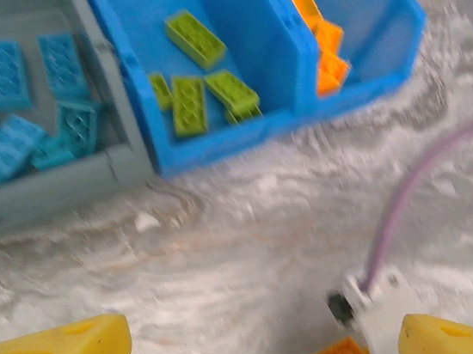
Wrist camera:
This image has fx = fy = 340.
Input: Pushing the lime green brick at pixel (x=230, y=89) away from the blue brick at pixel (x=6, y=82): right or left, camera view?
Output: Right.
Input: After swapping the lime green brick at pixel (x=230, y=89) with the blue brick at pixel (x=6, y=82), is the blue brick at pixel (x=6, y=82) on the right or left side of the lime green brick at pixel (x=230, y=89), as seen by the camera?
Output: Right.
